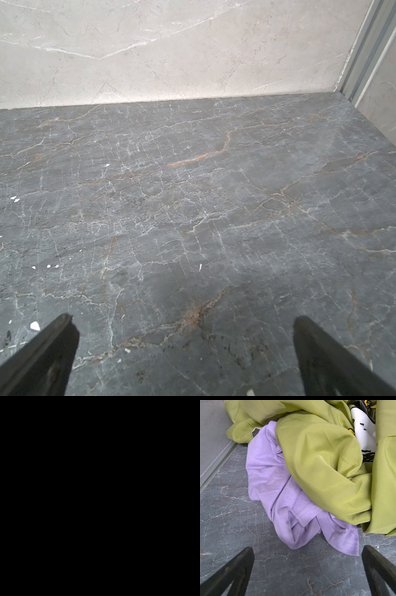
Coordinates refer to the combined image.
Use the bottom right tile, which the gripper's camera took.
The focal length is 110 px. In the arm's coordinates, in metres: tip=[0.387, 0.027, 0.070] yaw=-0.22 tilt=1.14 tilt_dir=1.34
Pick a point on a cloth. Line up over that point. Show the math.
Cloth: pixel (269, 479)
Going straight down, the gripper lands at: (306, 566)
Offset right in the image ~ -0.061 m
Offset up in the image ~ 0.110 m
Image right, in the arm's axes = (cos(yaw), sin(yaw)) = (cos(-0.22), sin(-0.22)) = (0.976, -0.218)
Image up, in the arm's axes = (-sin(yaw), cos(yaw)) = (0.218, 0.976)
Move = offset right * image right + offset up * image up = -0.061 * (0.976, -0.218) + 0.110 * (0.218, 0.976) = (-0.036, 0.121) m
New position = tip + move = (0.387, 0.027) + (-0.036, 0.121) = (0.351, 0.148) m
Length of the move = sqrt((-0.036)**2 + 0.121**2) = 0.126 m
Lined up before the move (within 0.02 m)? 0.126 >= 0.02, so no
